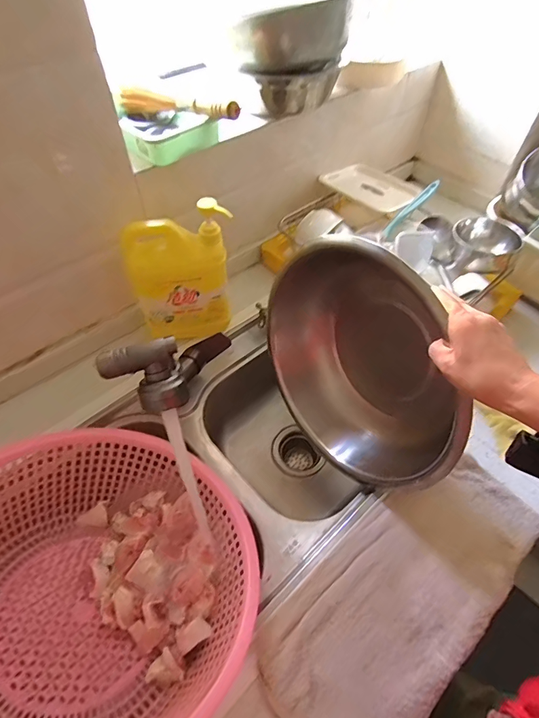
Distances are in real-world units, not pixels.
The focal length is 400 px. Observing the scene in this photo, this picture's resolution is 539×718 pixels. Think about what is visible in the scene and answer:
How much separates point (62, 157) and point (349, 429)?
550 millimetres

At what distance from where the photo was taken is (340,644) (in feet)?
1.52

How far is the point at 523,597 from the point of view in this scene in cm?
113.7

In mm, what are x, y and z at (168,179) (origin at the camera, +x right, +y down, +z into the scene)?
(-155, -278, 633)

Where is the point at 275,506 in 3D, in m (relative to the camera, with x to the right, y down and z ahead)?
(0.011, 0.266, 0.721)

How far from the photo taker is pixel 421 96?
0.92 m

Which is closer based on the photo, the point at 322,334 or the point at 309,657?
the point at 309,657

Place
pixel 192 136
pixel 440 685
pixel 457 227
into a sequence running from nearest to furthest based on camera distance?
pixel 440 685 < pixel 192 136 < pixel 457 227

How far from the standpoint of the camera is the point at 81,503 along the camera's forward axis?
1.884 ft

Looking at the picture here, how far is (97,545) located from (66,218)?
0.46m

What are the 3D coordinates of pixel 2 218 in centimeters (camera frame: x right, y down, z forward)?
(-34.5, -18.2, 53.6)

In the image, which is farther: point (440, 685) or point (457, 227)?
point (457, 227)

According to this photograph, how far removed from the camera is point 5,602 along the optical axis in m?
0.47

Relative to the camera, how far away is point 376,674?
44.4 centimetres

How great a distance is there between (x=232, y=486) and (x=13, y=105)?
55.8 centimetres

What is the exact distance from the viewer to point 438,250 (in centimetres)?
75.4

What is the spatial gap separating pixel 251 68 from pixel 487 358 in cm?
58.3

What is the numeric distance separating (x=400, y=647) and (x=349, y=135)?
0.94 meters

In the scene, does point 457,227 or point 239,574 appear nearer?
point 239,574

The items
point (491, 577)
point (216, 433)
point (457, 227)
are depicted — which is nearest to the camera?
point (491, 577)

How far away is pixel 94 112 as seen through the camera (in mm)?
519

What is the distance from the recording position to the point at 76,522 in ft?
1.86

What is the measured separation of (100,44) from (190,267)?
2.660 ft
